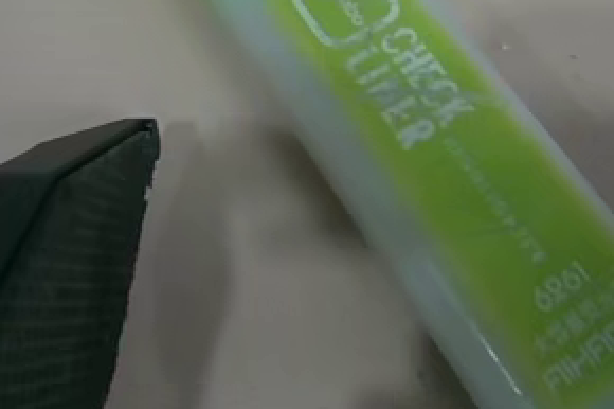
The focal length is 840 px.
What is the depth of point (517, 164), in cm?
9.5
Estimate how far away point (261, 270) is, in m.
0.103
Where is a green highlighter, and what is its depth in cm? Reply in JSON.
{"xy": [570, 342], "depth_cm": 8.7}
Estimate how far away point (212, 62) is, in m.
0.115
